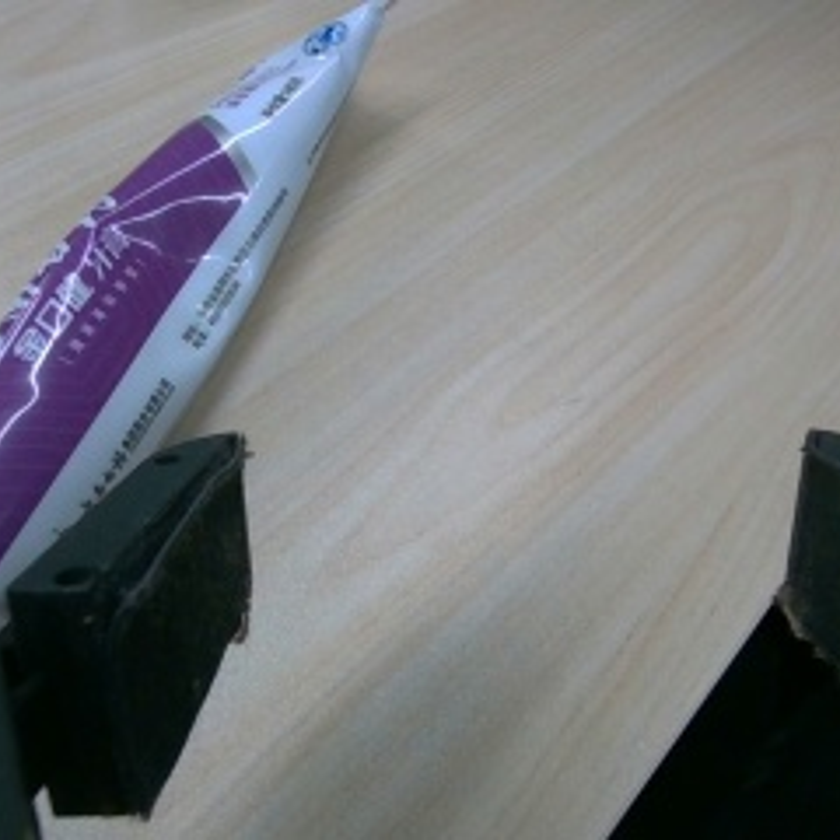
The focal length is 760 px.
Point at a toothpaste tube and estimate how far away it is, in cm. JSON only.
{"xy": [92, 362], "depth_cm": 13.9}
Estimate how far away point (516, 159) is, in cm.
22.0
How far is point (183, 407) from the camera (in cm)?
15.5
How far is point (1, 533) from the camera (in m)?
0.121
